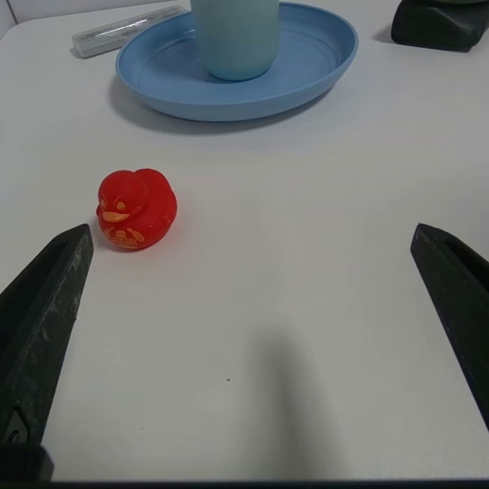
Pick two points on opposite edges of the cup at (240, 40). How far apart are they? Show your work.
True span ≈ 6.5 cm
Edge pixels: (197, 40), (278, 40)
Apparent span = 278 - 197 = 81 px
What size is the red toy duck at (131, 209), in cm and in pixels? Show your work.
True span ≈ 4.4 cm
Edge pixels: (96, 212), (176, 207)
Apparent span = sqrt((176 - 96)^2 + (212 - 207)^2) = 80 px
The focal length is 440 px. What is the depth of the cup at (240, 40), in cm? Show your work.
Depth = focal length * true span / apparent span = 440 * 6.5 / 81 = 35.3 cm
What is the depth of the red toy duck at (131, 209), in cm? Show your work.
Depth = focal length * true span / apparent span = 440 * 4.4 / 80 = 24.2 cm
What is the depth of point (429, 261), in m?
0.114
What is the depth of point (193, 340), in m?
0.204
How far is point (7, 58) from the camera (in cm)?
48.4
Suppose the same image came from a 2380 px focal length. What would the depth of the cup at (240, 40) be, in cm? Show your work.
Depth = focal length * true span / apparent span = 2380 * 6.5 / 81 = 191.0 cm
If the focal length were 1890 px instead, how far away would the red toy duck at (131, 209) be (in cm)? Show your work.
Depth = focal length * true span / apparent span = 1890 * 4.4 / 80 = 104.0 cm
